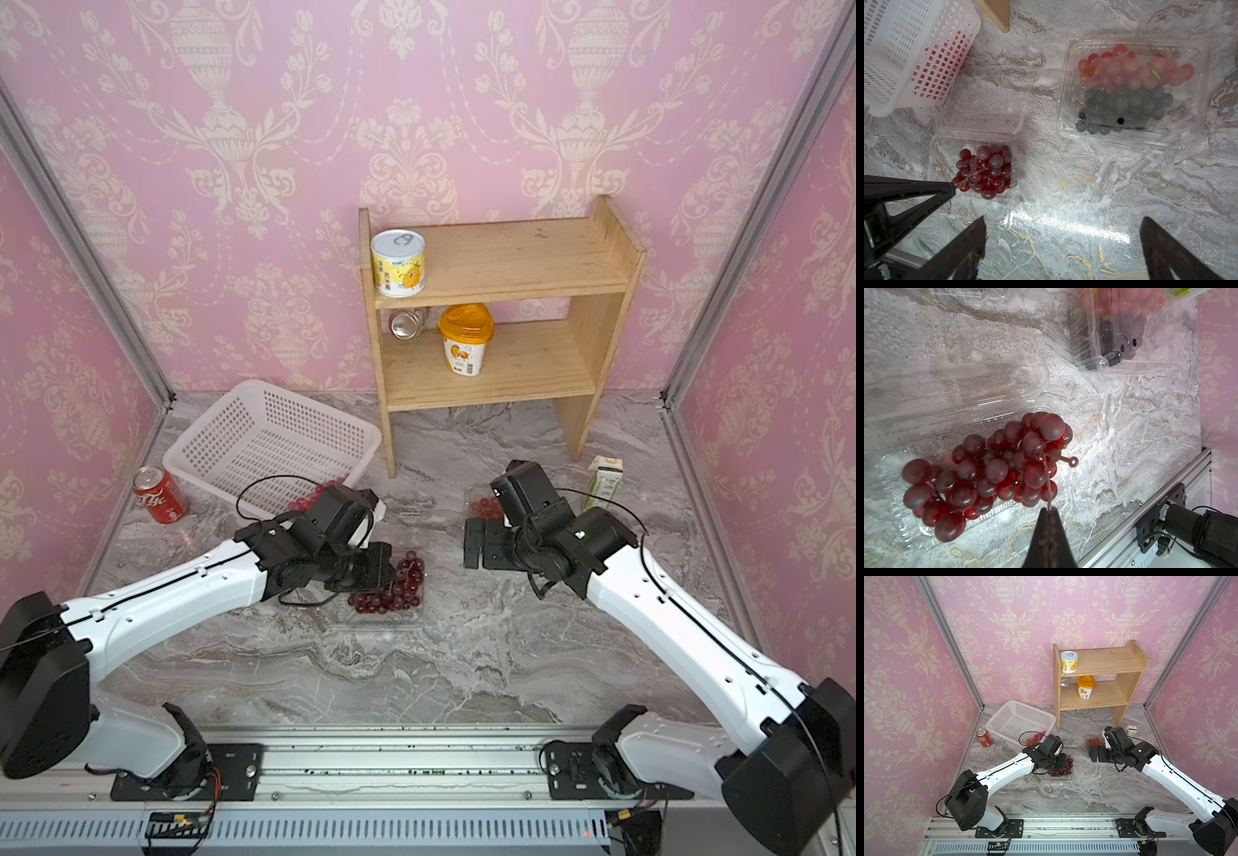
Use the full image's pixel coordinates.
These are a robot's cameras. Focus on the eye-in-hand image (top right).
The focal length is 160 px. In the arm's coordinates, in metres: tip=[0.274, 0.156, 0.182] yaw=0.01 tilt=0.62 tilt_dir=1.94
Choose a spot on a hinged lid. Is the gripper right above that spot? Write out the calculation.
Hinged lid: pixel (981, 104)
Where the gripper would land: (1086, 181)
Error right in the image ≈ -0.212 m
Error up in the image ≈ 0.138 m
Image right, in the arm's axes = (cos(yaw), sin(yaw)) = (cos(0.01), sin(0.01)) = (1.000, 0.010)
Image up, in the arm's axes = (-sin(yaw), cos(yaw)) = (-0.010, 1.000)
Move = error right × image right + error up × image up = -0.212 × (1.000, 0.010) + 0.138 × (-0.010, 1.000) = (-0.213, 0.136) m
Goal = tip + move = (0.274, 0.156) + (-0.213, 0.136) = (0.061, 0.292) m
Length of the move = √((-0.213)² + 0.136²) = 0.253 m
Lined up (within 0.02 m)? 0.253 ≥ 0.02, so no
